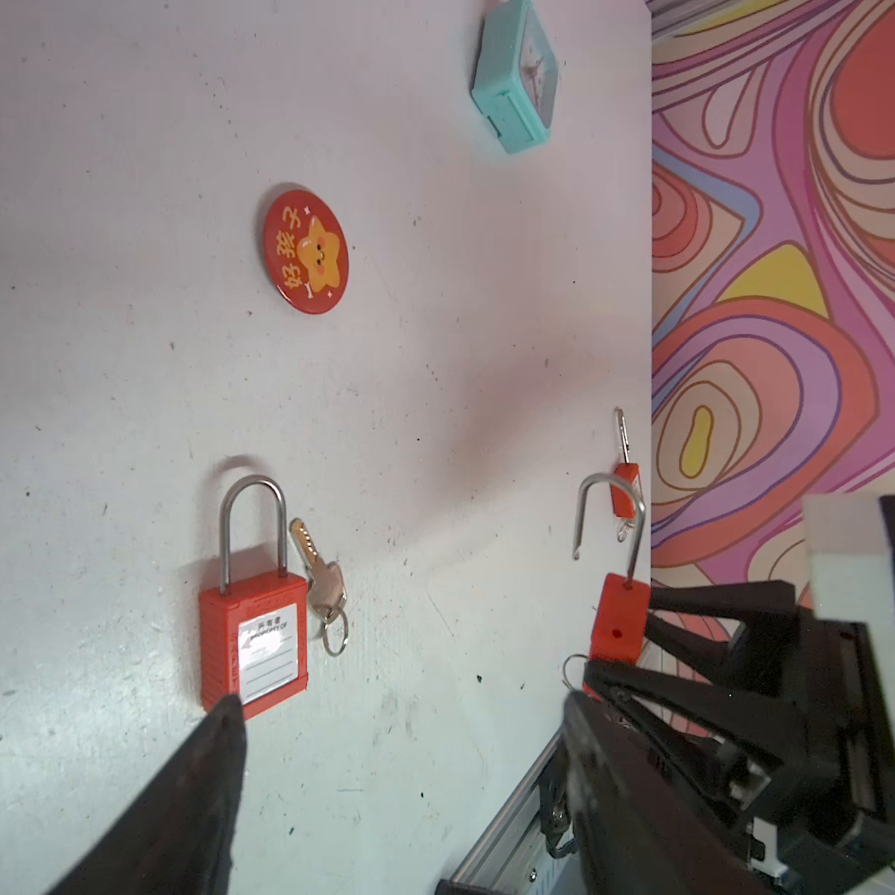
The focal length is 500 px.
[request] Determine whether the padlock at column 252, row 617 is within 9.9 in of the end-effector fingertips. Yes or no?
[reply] Yes.
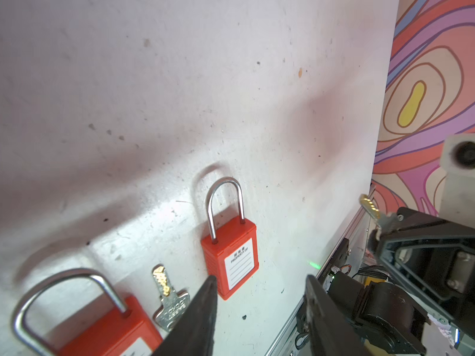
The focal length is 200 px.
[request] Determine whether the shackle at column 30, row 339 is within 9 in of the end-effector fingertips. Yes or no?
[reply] Yes.
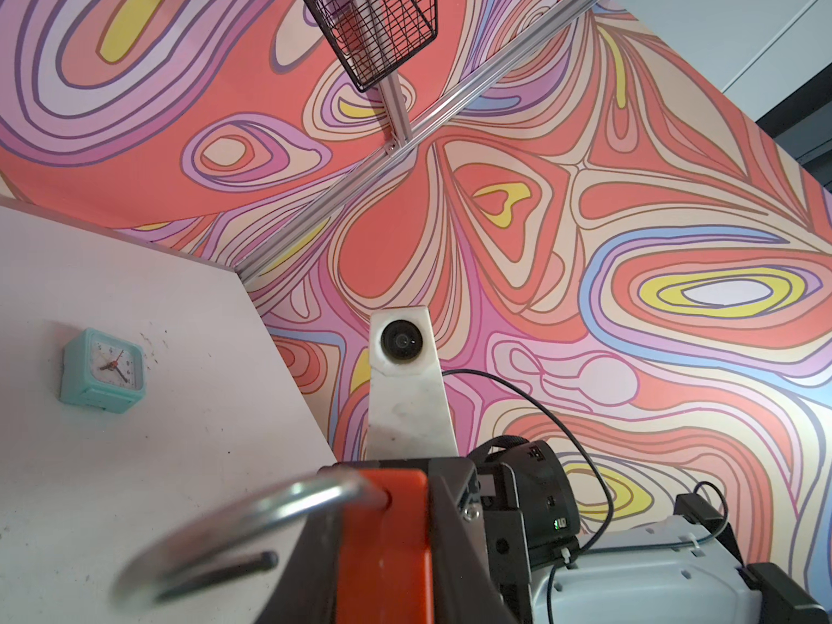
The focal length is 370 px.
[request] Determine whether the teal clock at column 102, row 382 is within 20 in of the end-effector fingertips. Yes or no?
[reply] Yes.
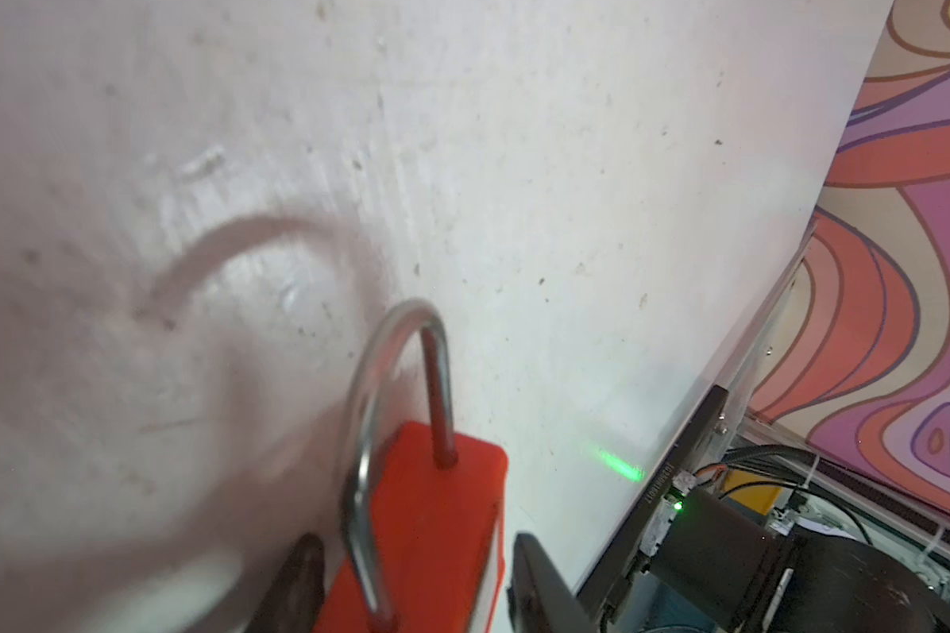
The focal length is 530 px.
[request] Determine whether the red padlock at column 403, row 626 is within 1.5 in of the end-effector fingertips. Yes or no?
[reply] Yes.
